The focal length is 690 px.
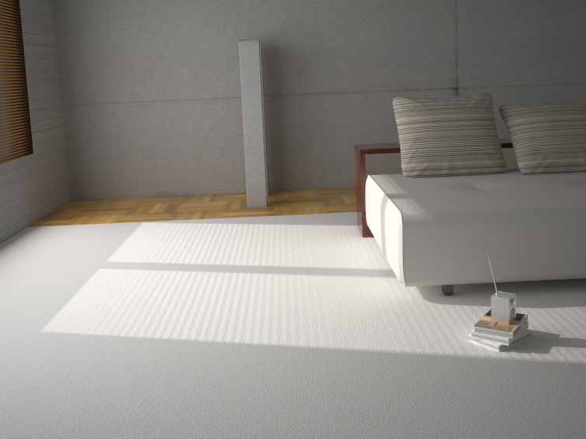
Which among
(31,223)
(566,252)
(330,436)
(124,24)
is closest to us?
(330,436)

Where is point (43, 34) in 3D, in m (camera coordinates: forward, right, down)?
(7.02, -2.60, -1.93)

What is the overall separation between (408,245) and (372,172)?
158 inches

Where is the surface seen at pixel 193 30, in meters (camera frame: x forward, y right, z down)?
(7.50, -1.11, -2.11)

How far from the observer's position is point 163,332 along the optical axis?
3.71 meters

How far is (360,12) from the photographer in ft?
24.6

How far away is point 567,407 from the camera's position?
274cm

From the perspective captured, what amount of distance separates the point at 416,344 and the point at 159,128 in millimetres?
5080

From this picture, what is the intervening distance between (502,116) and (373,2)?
2722 mm

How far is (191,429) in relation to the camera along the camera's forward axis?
271 cm

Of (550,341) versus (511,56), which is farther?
(511,56)

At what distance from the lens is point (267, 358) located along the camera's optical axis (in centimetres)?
333

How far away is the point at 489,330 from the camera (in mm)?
3312

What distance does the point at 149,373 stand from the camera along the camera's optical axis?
322 cm

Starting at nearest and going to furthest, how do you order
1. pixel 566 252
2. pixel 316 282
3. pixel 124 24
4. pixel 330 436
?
1. pixel 330 436
2. pixel 566 252
3. pixel 316 282
4. pixel 124 24

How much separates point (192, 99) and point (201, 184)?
979mm

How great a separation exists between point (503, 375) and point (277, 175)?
5081 mm

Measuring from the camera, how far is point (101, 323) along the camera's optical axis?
3894 millimetres

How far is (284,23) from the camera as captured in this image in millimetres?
7496

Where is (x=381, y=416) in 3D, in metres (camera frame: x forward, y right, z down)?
(2.74, 0.35, 0.76)

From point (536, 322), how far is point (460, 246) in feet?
1.91

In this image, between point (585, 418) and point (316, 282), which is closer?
point (585, 418)

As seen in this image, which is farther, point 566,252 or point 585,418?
point 566,252
